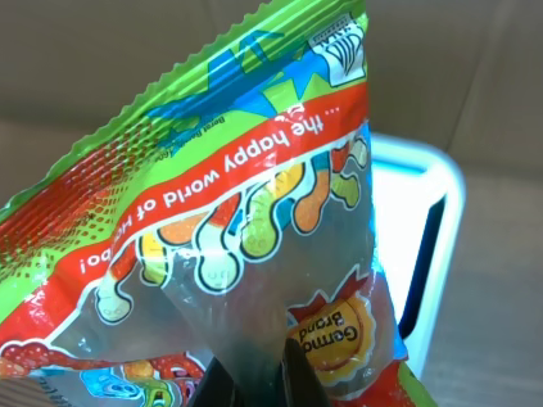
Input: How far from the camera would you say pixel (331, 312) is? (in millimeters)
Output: 86 mm
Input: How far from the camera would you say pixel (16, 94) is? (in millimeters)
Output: 359 mm
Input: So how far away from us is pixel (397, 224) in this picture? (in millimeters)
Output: 202 mm
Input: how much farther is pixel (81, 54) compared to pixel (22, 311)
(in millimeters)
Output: 210 mm
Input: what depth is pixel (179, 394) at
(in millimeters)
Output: 101 mm
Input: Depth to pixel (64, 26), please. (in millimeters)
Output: 276 mm
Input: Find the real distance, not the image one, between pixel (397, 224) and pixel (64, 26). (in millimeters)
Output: 249 mm
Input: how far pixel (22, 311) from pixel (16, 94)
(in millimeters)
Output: 344 mm
